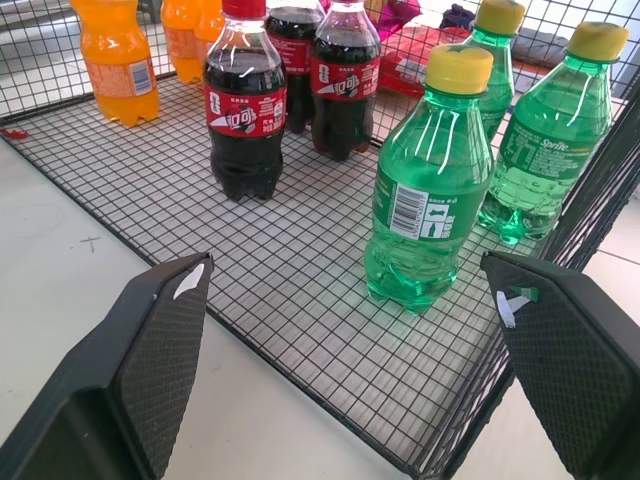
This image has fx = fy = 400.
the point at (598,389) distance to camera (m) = 0.062
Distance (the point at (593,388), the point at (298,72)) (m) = 0.363
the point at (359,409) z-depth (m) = 0.225
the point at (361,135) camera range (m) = 0.386
